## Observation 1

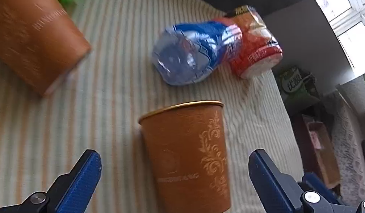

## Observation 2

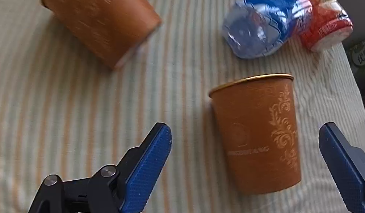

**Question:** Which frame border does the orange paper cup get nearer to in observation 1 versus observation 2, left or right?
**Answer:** left

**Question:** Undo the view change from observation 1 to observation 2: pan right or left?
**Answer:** right

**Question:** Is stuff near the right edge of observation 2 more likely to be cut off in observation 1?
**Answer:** no

